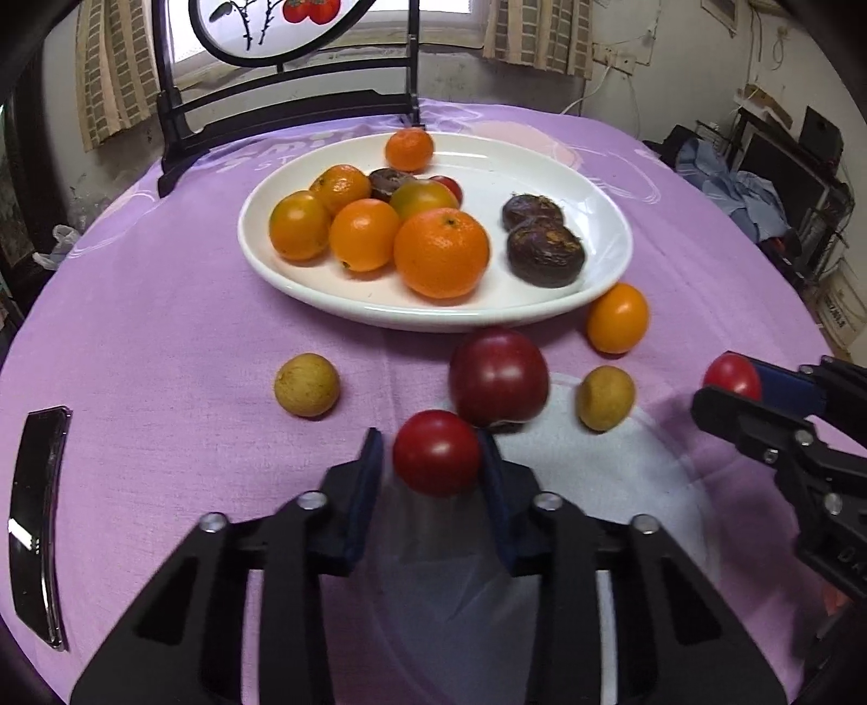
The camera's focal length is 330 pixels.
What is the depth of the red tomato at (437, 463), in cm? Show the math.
True size ~ 2.9 cm
Endpoints: (437, 410), (437, 497)
Size in the image = 497 - 410 = 87 px
Depth = focal length * true size / size in the image = 330 * 2.9 / 87 = 11.0 cm
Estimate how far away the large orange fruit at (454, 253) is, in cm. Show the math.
True size ~ 4.3 cm
Endpoints: (394, 253), (489, 253)
Size in the image = 489 - 394 = 95 px
Depth = focal length * true size / size in the image = 330 * 4.3 / 95 = 14.9 cm
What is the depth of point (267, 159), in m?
0.295
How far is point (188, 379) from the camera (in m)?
0.136
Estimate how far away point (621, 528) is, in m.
0.069
